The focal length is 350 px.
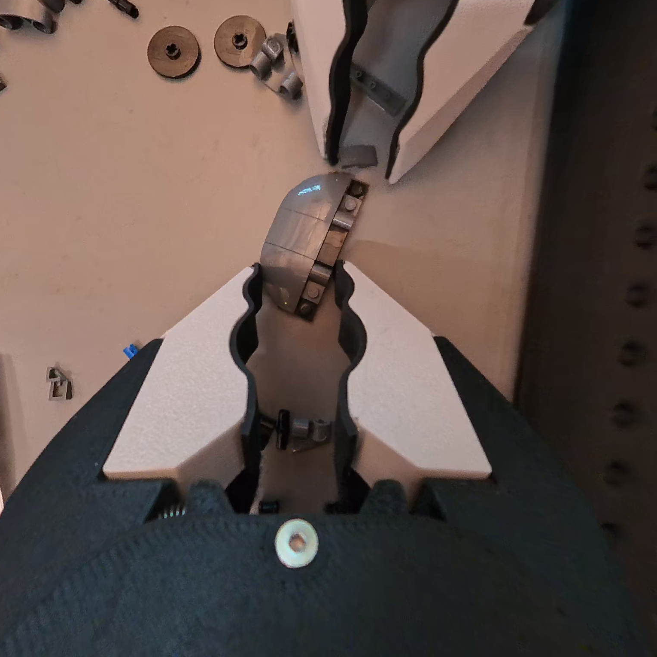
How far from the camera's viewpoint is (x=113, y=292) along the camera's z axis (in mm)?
150

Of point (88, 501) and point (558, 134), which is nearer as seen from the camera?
point (88, 501)

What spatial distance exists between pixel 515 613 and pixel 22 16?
9.89 inches

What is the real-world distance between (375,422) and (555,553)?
3.2 cm

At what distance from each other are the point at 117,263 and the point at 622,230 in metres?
0.21

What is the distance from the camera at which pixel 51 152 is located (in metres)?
0.14

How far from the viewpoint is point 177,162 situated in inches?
5.82

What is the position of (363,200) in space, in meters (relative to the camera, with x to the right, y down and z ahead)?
(0.015, -0.058, 0.153)

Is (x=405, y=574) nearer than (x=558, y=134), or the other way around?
(x=405, y=574)

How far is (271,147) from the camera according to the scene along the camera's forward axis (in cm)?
15.0

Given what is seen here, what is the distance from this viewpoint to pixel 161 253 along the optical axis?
0.15m

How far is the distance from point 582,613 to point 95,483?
0.07 meters

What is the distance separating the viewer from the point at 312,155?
15.1 centimetres

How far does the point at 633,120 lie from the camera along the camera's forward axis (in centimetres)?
13.5

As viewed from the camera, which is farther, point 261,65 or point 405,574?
point 261,65

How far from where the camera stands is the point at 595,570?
0.06 meters

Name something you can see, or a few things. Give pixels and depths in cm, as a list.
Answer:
- counter (111, 203): 14.7 cm
- grey domed assembly (300, 234): 14.2 cm

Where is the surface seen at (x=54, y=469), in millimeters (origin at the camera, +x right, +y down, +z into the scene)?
(-50, 25, 60)
